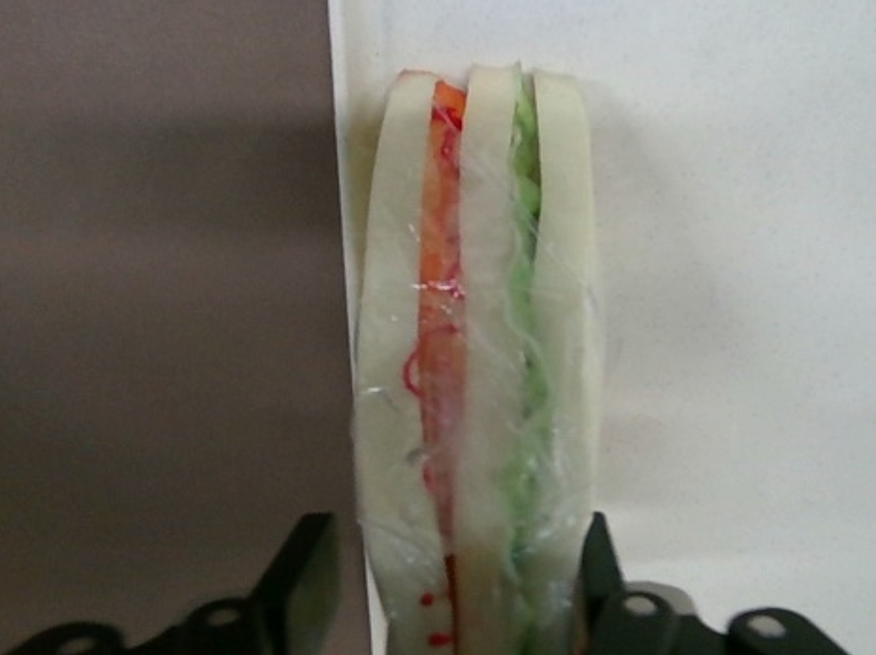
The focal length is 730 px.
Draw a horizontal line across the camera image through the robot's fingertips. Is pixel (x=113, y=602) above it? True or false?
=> False.
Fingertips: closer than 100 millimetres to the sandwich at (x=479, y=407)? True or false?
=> True.
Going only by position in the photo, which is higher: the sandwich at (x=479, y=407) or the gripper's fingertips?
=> The sandwich at (x=479, y=407).
